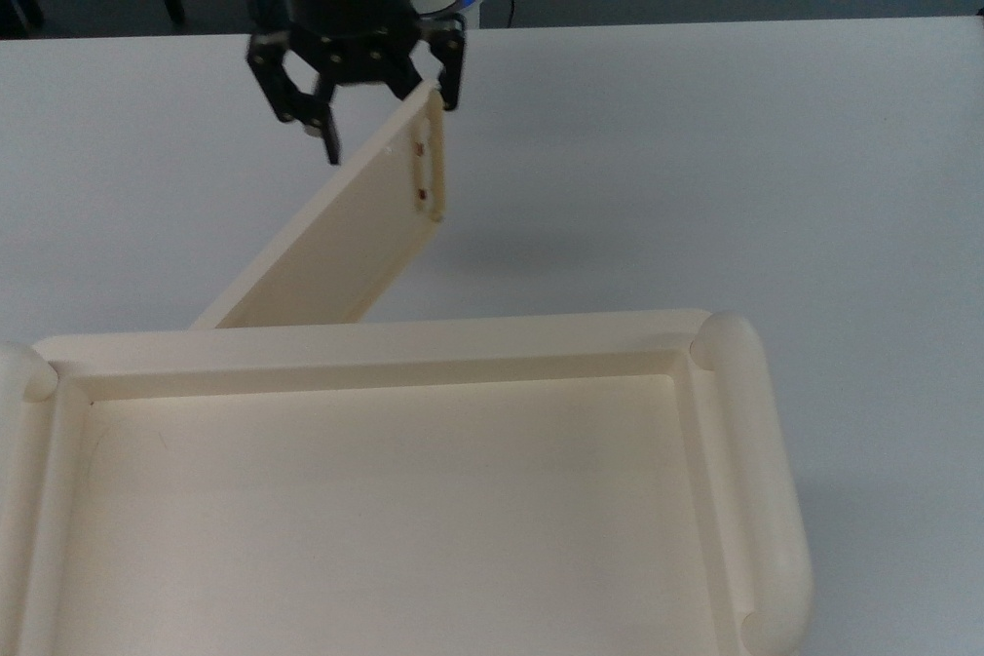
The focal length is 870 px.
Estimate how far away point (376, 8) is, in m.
0.51
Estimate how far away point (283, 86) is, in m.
0.58
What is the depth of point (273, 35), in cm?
55.8
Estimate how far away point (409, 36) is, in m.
0.55
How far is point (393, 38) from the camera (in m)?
0.55
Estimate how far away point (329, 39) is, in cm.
55.1
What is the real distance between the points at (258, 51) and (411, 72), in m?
0.10
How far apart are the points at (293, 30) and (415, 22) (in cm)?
7.7
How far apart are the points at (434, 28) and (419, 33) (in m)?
0.01
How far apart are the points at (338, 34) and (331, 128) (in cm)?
11.3
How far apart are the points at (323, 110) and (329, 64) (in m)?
0.04
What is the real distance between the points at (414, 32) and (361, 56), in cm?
3.8
